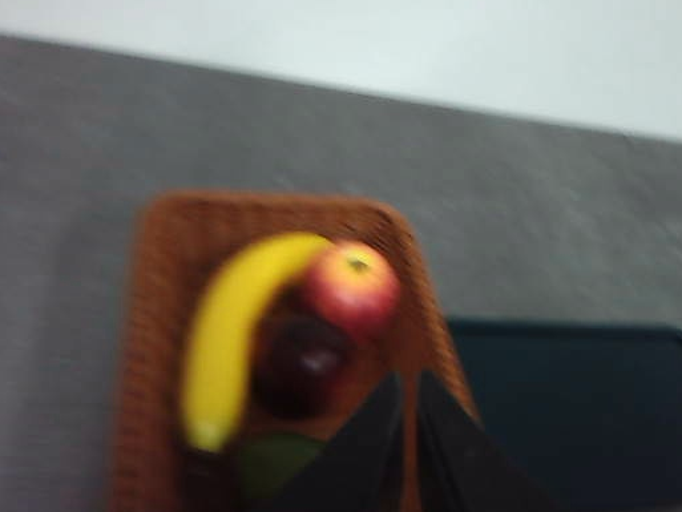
Right now, the banana @ 245,286 is 0.30m from the gripper tips.
